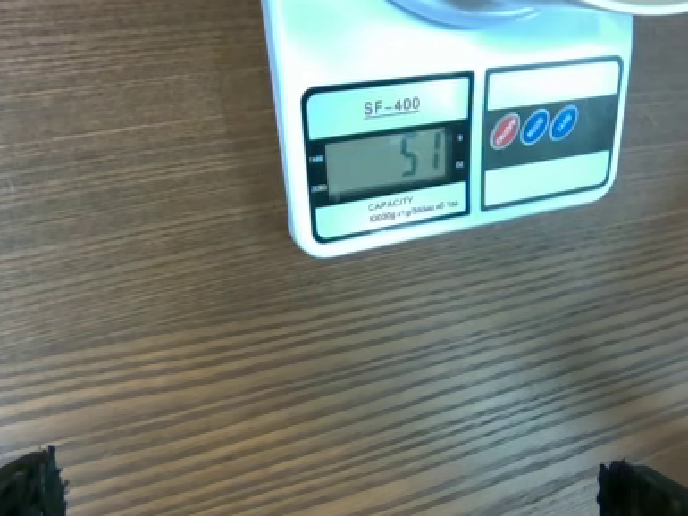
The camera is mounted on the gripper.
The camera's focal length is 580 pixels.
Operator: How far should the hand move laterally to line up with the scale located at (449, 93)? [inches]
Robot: 1.5 in right
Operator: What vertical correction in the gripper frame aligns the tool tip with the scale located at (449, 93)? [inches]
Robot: 1.6 in up
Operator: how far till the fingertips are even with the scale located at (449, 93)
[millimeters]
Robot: 152 mm
